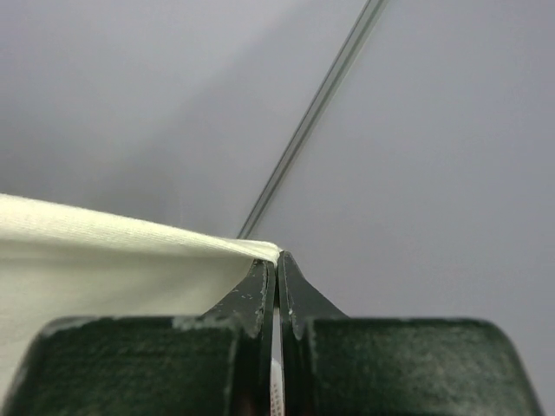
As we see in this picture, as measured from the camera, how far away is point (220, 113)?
0.768m

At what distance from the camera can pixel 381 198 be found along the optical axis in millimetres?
631

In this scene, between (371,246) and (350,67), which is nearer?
(371,246)

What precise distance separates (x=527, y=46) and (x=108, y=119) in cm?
76.2

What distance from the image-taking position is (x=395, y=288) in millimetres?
603

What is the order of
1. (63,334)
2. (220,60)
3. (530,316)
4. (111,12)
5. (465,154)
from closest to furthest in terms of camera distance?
1. (63,334)
2. (530,316)
3. (465,154)
4. (111,12)
5. (220,60)

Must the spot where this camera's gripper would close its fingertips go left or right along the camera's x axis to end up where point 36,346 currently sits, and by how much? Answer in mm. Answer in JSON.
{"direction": "left", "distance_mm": 22}

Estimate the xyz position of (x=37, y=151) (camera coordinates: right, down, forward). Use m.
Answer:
(-0.547, -0.136, 0.755)

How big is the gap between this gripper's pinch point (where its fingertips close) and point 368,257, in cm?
53.3

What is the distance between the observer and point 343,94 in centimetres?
72.3

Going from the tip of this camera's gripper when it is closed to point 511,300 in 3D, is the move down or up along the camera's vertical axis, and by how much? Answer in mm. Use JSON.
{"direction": "down", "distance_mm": 103}

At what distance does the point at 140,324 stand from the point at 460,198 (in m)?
0.564

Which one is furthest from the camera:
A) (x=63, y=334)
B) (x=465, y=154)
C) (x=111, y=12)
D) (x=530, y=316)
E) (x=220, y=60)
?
(x=220, y=60)

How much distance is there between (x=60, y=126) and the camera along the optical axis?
2.386 feet

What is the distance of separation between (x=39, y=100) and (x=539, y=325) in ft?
3.098

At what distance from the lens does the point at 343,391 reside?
0.029 m

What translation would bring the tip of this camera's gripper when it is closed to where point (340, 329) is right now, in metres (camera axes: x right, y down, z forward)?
(0.008, -0.008, -0.116)

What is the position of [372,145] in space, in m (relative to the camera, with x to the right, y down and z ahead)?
(0.175, -0.128, 0.651)

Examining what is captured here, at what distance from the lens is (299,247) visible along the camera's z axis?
806mm

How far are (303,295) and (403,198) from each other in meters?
0.545

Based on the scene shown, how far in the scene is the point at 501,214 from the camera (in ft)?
1.552

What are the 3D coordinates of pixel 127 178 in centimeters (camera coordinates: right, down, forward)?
(-38.3, -8.2, 84.2)

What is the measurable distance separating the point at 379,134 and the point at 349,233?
0.201 metres

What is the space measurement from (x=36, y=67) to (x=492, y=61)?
0.792m

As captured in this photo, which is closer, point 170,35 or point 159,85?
point 170,35

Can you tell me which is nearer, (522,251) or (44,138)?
(522,251)

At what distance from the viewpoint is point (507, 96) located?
0.468m
